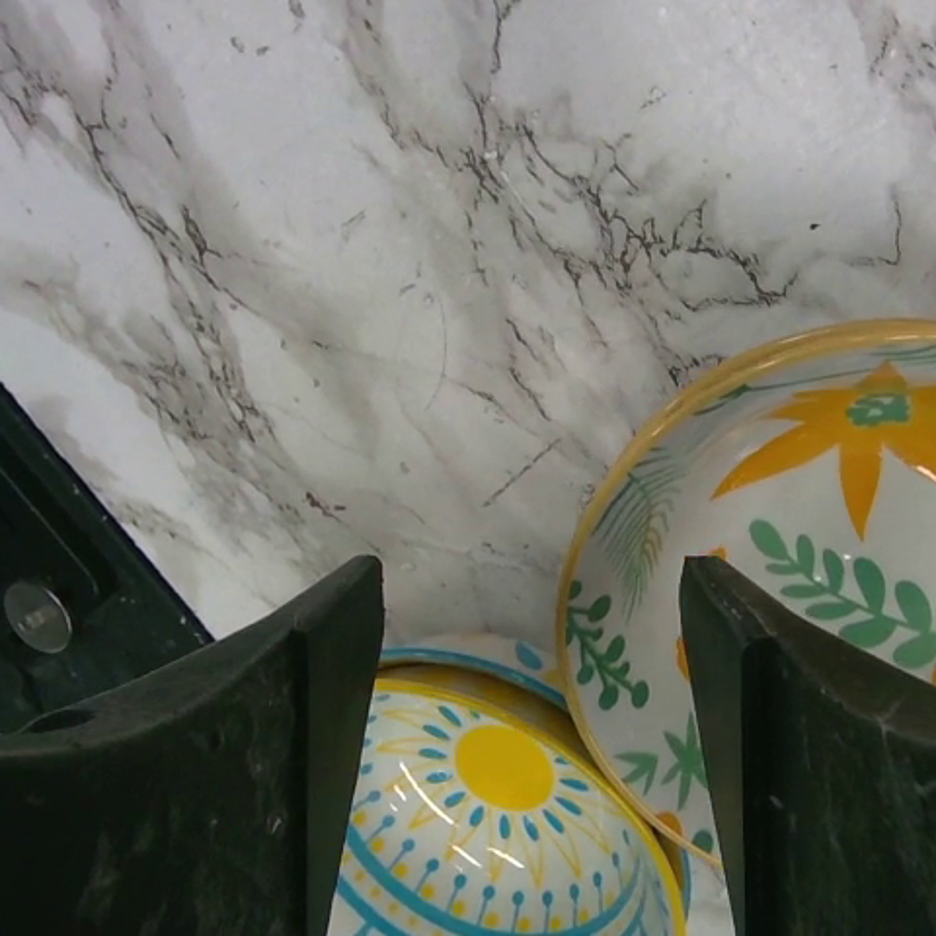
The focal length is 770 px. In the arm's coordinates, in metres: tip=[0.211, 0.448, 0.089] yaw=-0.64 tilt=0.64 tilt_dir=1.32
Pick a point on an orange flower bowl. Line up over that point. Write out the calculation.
Orange flower bowl: pixel (876, 490)
Where the gripper would land: (608, 467)
Offset right in the picture ≈ 0.067 m
Offset up in the picture ≈ 0.007 m (measured parallel to the ground, though from here the point appears below the landing spot)
Picture right, in the arm's axes = (cos(yaw), sin(yaw)) = (cos(-0.64), sin(-0.64)) = (0.802, -0.597)
Picture up, in the arm's axes = (-sin(yaw), cos(yaw)) = (0.597, 0.802)
Move = offset right * picture right + offset up * picture up = 0.067 * (0.802, -0.597) + 0.007 * (0.597, 0.802) = (0.058, -0.034) m
Goal = tip + move = (0.211, 0.448) + (0.058, -0.034) = (0.269, 0.414) m
Distance to move = sqrt(0.058^2 + (-0.034)^2) = 0.067 m
Lined up before moving (within 0.02 m)? 0.067 >= 0.02, so no
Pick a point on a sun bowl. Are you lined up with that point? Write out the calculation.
Sun bowl: pixel (507, 821)
Where the gripper would land: (608, 467)
Offset right in the picture ≈ -0.026 m
Offset up in the picture ≈ -0.111 m
Picture right, in the arm's axes = (cos(yaw), sin(yaw)) = (cos(-0.64), sin(-0.64)) = (0.802, -0.597)
Picture up, in the arm's axes = (-sin(yaw), cos(yaw)) = (0.597, 0.802)
Move = offset right * picture right + offset up * picture up = -0.026 * (0.802, -0.597) + (-0.111) * (0.597, 0.802) = (-0.087, -0.074) m
Goal = tip + move = (0.211, 0.448) + (-0.087, -0.074) = (0.124, 0.374) m
Distance to move = sqrt((-0.087)^2 + (-0.074)^2) = 0.114 m
Lined up (within 0.02 m)? 0.114 >= 0.02, so no
